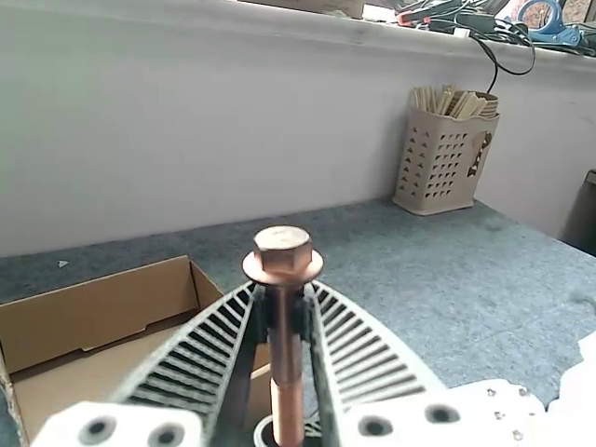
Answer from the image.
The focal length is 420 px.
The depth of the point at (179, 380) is 8.8 cm.
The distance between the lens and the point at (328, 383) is 8.9 cm.
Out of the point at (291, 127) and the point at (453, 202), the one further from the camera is the point at (453, 202).
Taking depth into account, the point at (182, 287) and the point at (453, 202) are 50.2 cm apart.
